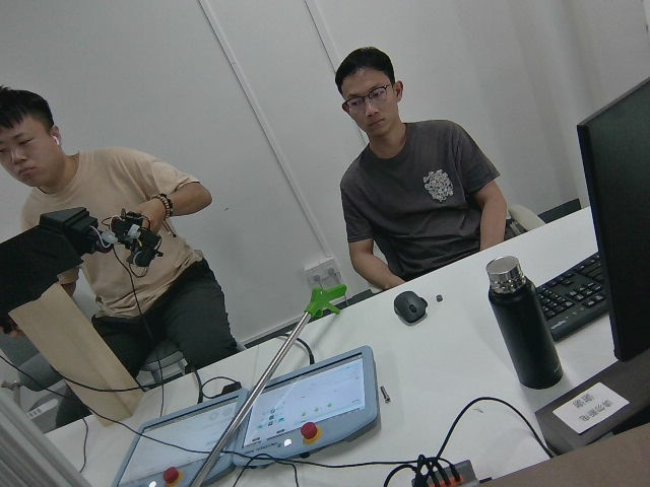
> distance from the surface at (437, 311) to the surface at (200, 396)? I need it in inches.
23.7 in
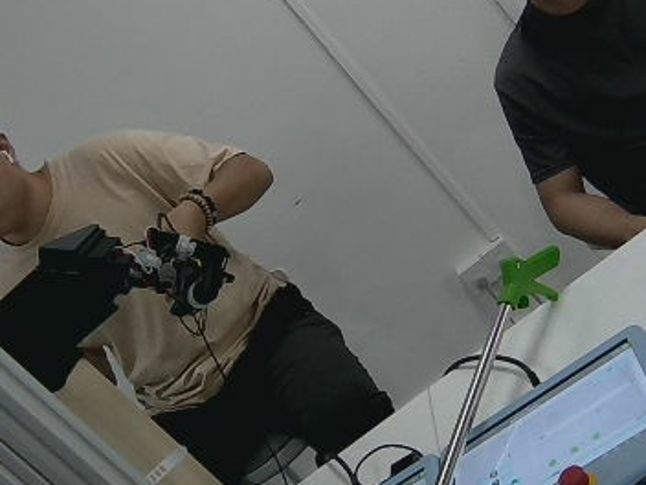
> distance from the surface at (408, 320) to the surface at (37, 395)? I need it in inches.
83.5 in
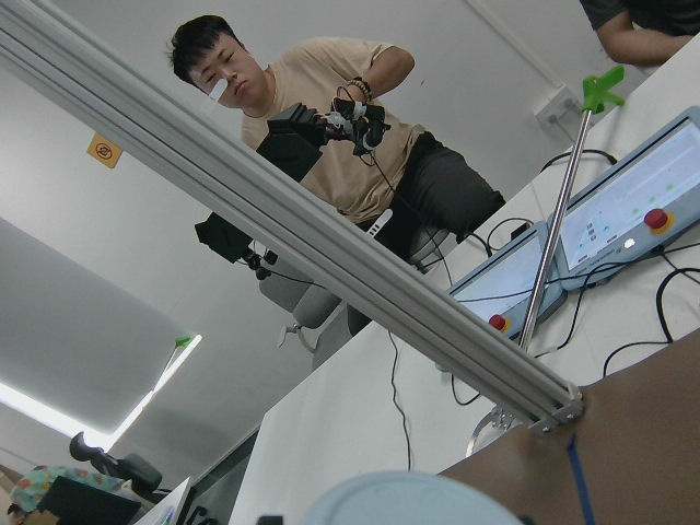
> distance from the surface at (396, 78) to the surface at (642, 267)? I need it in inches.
34.1 in
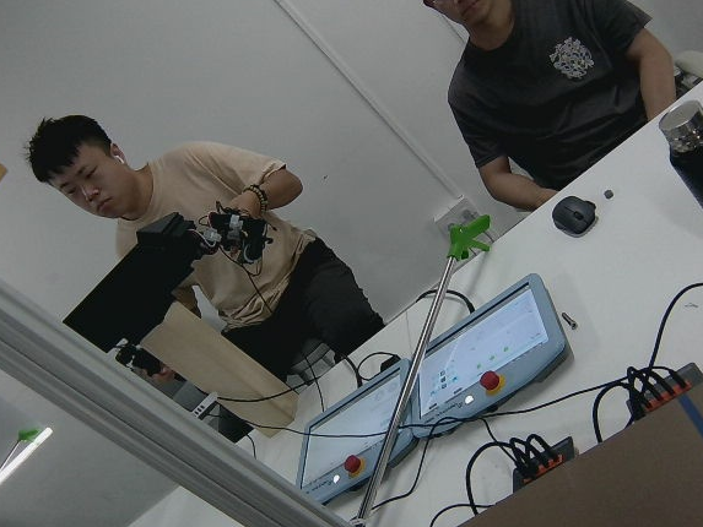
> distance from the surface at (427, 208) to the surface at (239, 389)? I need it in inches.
55.7 in
